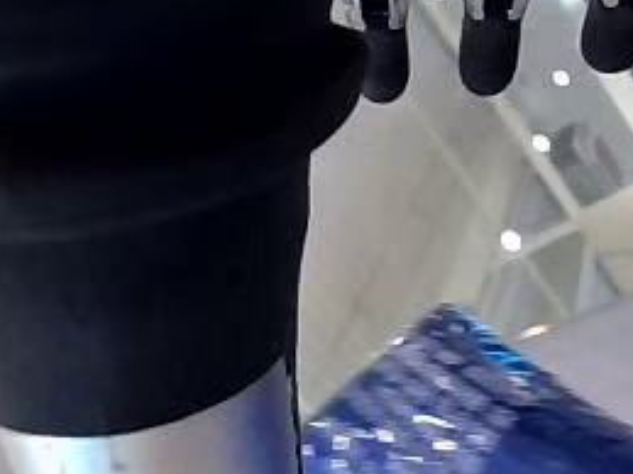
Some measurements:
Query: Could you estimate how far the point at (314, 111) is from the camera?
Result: Approximately 6 cm
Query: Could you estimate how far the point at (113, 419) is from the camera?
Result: Approximately 6 cm
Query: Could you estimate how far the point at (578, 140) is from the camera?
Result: Approximately 47 cm
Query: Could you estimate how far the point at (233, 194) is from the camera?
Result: Approximately 6 cm
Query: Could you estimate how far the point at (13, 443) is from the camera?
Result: Approximately 7 cm
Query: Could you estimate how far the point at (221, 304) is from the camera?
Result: Approximately 6 cm
